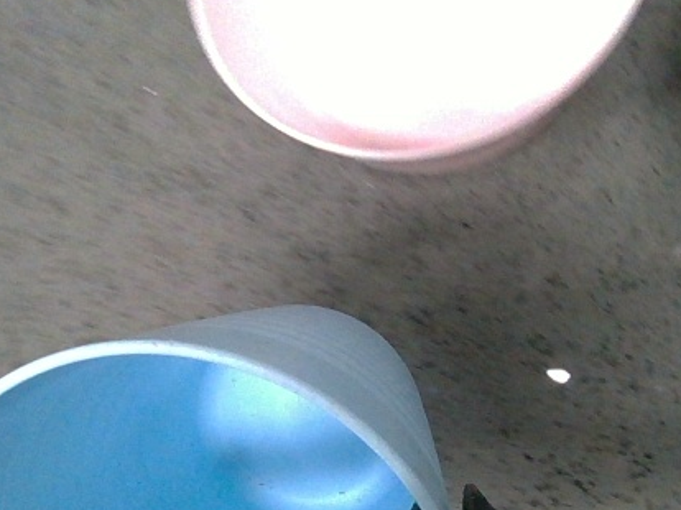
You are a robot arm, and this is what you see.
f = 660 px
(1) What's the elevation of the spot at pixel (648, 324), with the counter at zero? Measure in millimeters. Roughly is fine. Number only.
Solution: 0
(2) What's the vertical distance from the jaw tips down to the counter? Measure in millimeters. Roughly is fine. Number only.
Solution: 94
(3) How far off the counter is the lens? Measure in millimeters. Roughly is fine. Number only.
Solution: 195
